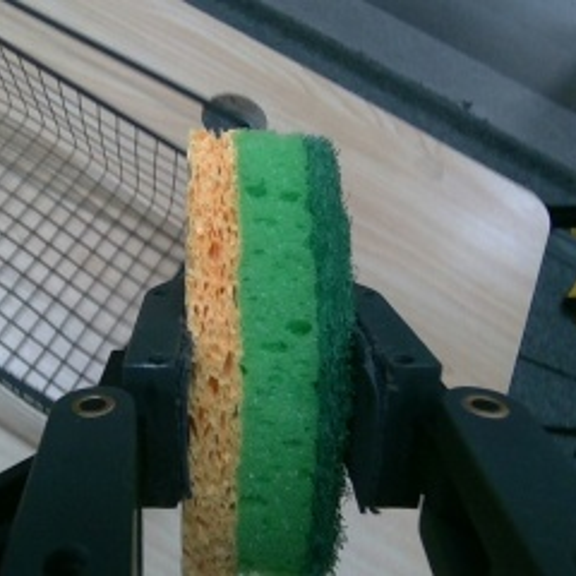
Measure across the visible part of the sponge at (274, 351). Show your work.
Actual size ≈ 2.4 cm
Edge pixels: (194, 351), (345, 352)
Size in pixels = √((345 - 194)² + (352 - 351)²) = 151 px
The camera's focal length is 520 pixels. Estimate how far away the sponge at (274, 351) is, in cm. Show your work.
Depth = focal length · actual size / size in pixels = 520 · 2.4 / 151 = 8.3 cm
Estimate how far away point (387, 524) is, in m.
0.28
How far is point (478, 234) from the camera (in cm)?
37.9
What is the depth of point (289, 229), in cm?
8.5
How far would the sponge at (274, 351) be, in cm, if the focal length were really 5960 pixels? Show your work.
Depth = focal length · actual size / size in pixels = 5960 · 2.4 / 151 = 94.7 cm
